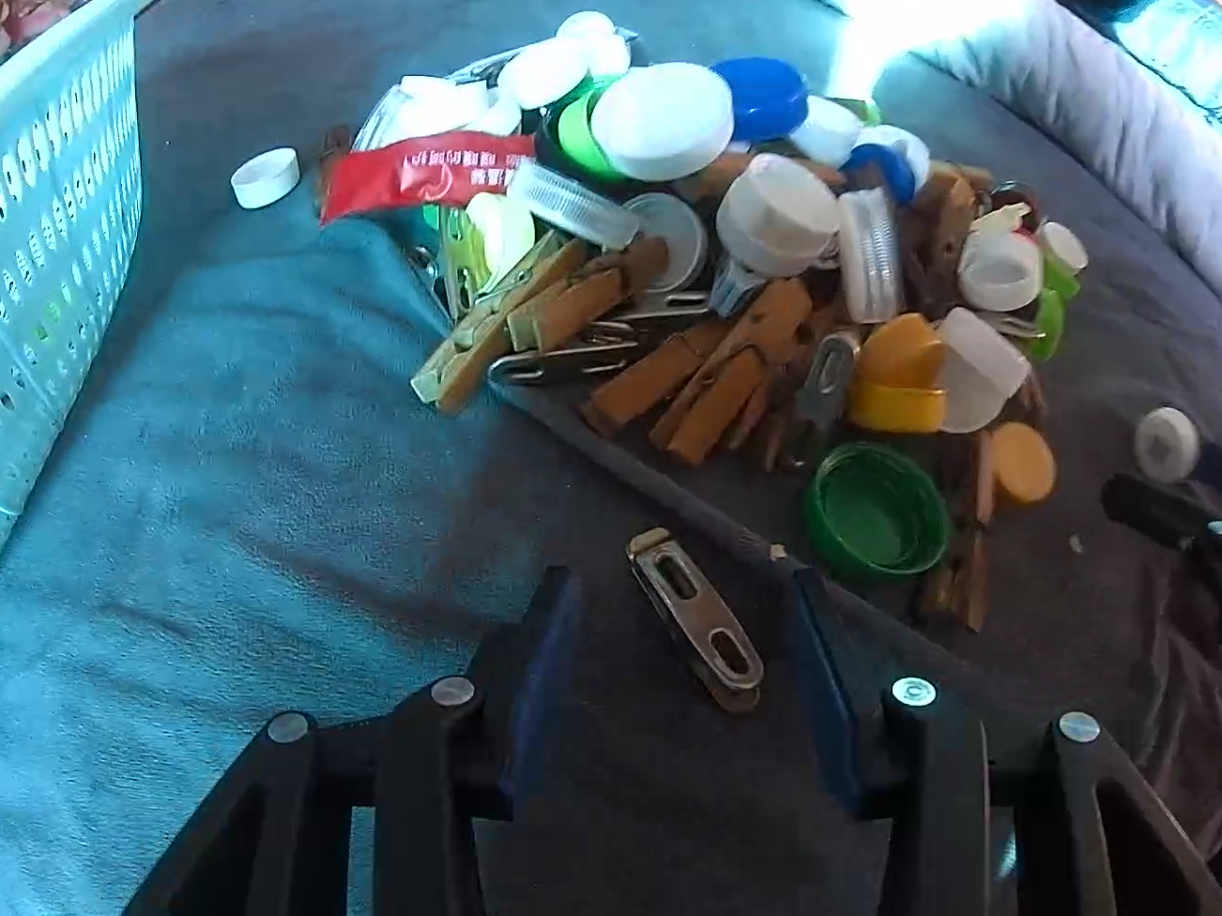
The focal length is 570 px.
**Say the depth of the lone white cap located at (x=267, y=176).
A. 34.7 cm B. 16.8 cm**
B

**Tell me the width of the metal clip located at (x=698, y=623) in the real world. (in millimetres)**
14 mm

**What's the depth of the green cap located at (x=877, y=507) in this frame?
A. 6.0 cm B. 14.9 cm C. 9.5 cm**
B

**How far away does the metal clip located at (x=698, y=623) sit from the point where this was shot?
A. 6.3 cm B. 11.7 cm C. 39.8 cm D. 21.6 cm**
B

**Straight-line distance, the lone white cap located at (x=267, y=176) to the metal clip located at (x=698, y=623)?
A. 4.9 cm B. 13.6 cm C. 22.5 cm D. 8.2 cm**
C

